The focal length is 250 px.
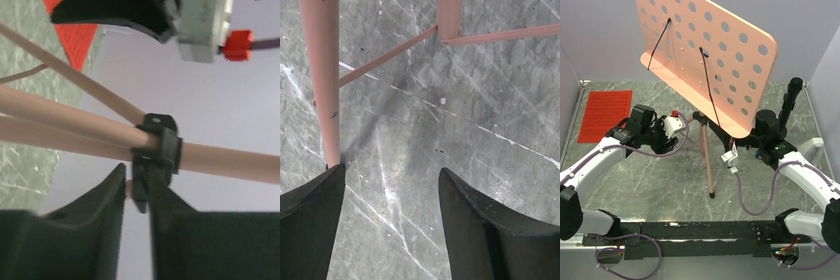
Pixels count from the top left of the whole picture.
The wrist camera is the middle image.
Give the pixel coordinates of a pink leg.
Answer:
[324, 87]

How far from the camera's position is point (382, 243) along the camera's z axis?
29.1 cm

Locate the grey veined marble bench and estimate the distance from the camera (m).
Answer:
[505,175], 0.274 m

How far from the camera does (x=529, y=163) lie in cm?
27.1

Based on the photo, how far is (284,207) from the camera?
0.081 meters

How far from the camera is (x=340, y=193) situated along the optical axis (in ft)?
0.449

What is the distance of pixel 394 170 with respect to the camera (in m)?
0.285

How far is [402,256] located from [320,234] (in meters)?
0.211

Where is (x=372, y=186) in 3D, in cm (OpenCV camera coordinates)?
(-5.5, 5.4, 28.9)

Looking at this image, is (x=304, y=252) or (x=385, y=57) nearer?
(x=304, y=252)

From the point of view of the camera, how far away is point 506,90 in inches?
10.63

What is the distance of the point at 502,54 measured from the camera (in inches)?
10.58

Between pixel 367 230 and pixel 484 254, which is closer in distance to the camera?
pixel 484 254

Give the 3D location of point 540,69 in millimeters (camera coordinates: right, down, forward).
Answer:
(122, -72, 266)

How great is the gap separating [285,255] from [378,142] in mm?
217

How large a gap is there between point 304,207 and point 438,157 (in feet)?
0.671

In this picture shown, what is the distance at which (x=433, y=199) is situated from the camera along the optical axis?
0.928 ft

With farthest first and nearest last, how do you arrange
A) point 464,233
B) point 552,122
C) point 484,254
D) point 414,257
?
point 414,257 → point 552,122 → point 464,233 → point 484,254

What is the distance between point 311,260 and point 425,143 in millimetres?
198
